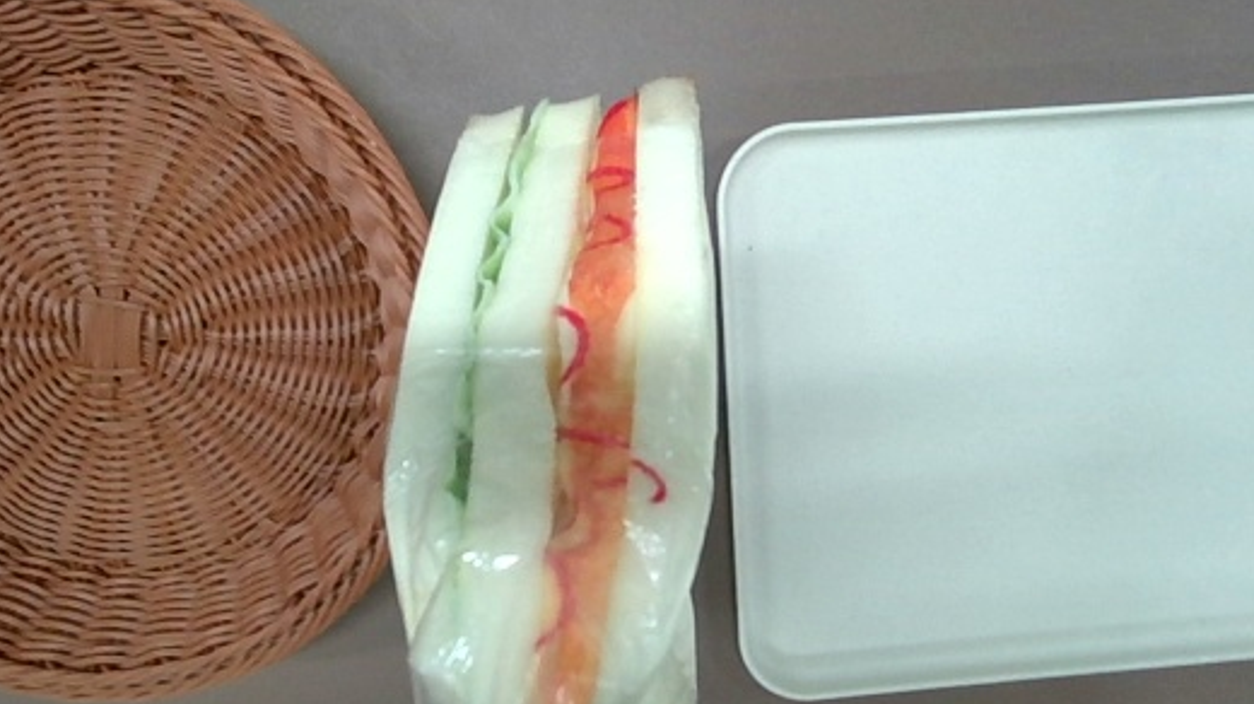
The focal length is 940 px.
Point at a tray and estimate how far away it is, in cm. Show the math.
Position in the image: (1055, 353)
Opposite edges: (1043, 111), (1079, 671)
Apparent size = sqrt((1079 - 1043)^2 + (671 - 111)^2) = 561 px
True size: about 26.8 cm
Depth = focal length * true size / apparent size = 940 * 26.8 / 561 = 44.9 cm
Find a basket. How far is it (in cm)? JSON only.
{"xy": [129, 232], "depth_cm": 38.5}
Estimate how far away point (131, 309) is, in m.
0.391
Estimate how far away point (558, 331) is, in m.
0.148
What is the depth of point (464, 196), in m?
0.178
